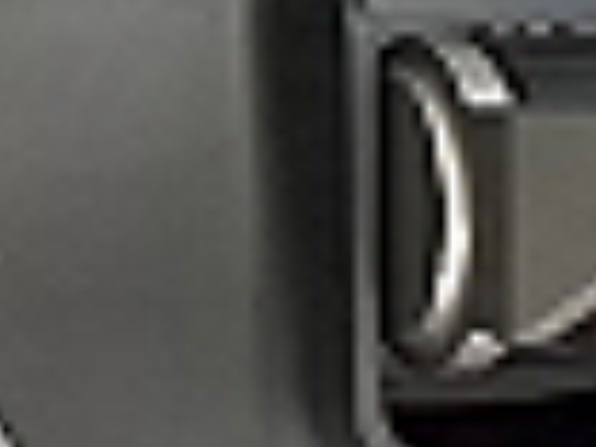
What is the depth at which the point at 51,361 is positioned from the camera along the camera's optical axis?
15.25 inches

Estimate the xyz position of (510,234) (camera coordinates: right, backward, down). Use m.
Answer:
(0.066, -0.329, 0.003)

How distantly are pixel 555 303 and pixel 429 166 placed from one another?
0.062 m

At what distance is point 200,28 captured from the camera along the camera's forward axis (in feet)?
1.325

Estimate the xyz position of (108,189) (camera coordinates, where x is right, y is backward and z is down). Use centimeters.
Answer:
(-7.2, -39.4, -1.3)

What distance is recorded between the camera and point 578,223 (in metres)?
0.311

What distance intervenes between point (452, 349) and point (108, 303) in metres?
0.128

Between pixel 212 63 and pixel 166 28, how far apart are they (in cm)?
2.2

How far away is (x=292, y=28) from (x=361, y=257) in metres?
0.097

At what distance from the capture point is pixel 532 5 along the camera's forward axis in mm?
486

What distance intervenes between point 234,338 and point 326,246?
0.050 meters

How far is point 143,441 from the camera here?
395 mm

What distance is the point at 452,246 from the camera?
34.5 cm

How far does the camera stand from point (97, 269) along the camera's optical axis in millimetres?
392

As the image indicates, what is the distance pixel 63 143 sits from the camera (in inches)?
15.36

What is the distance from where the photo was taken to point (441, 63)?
35.6cm

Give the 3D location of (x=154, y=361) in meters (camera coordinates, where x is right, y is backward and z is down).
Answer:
(-0.054, -0.396, 0.051)

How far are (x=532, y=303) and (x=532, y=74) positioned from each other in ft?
0.269
